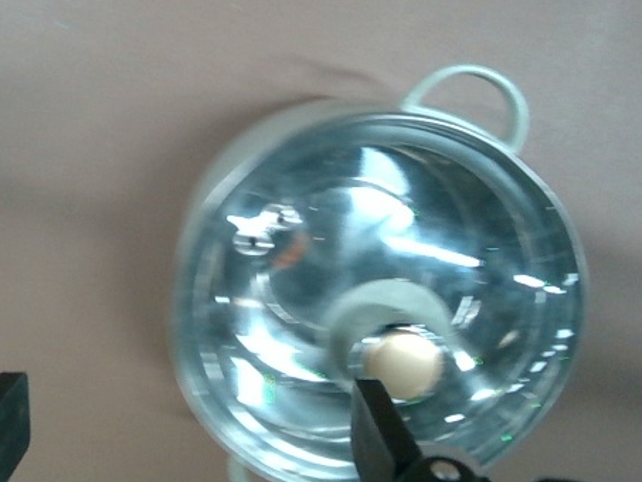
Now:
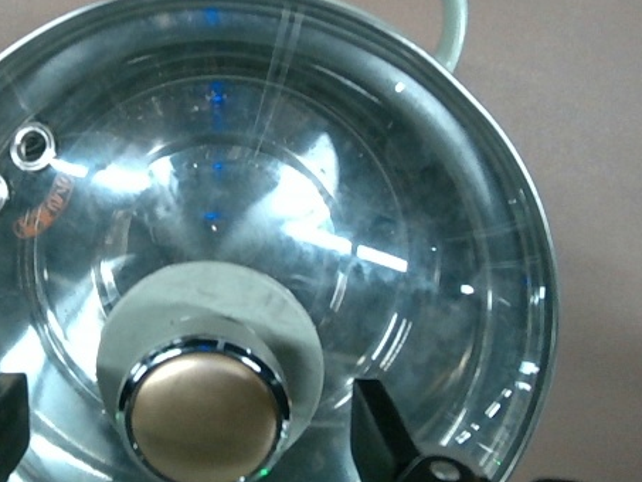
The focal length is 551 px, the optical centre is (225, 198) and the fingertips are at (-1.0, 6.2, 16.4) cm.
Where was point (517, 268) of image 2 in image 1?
[553, 261]
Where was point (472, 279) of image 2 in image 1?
[521, 270]
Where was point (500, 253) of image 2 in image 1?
[541, 250]
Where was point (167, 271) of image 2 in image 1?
[367, 286]
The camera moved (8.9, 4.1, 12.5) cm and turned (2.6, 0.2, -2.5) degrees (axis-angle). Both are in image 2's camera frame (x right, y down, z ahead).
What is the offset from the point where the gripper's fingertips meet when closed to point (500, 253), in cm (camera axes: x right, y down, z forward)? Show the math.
In image 1: (541, 250)
Lens distortion: too large to triangulate
Depth by eye: about 19.3 cm
Right of the camera = (x - centre x) * depth / focal length = (500 - 225) * 19.3 / 551 = 9.6 cm
Down from the camera = (y - centre y) * depth / focal length = (253 - 198) * 19.3 / 551 = 1.9 cm
From the fingertips = (right, down, depth) - fingertips = (9.6, 1.9, 19.3) - (-1.0, 6.2, 16.4) = (10.6, -4.3, 2.9) cm
If I closed now, would that point be between the fingertips? no
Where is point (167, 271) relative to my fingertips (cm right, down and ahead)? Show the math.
In image 1: (367, 286)
Lens distortion: small
With the camera's turn undone = (367, 286) rotated by (-2.6, -0.2, 2.5) degrees = (362, 318)
Disparity in x = 362 - 167 = 195 px
Pixels from centre = 362 - 225 = 137 px
Depth = (focal length * move right - pixels from centre * move ahead) / disparity = (551 * 8.9 - 137 * 12.5) / 195 = (4903.9 - 1712.5) / 195 = 3191.4 / 195 = 16.4 cm
Right of the camera = (x - centre x) * depth / focal length = (167 - 225) * 16.4 / 551 = -1.7 cm
Down from the camera = (y - centre y) * depth / focal length = (271 - 198) * 16.4 / 551 = 2.2 cm
From the fingertips = (right, down, depth) - fingertips = (-1.7, 2.2, 16.4) - (-1.0, 6.2, 16.4) = (-0.7, -4.0, 0.0) cm
If I closed now, would that point be between the fingertips? no
